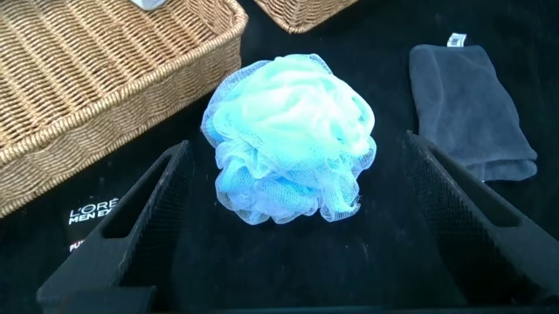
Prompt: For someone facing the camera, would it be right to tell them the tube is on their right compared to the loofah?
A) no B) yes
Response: B)

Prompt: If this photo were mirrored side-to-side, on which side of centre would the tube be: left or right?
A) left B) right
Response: B)

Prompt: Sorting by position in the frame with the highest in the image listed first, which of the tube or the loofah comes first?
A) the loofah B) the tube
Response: A)

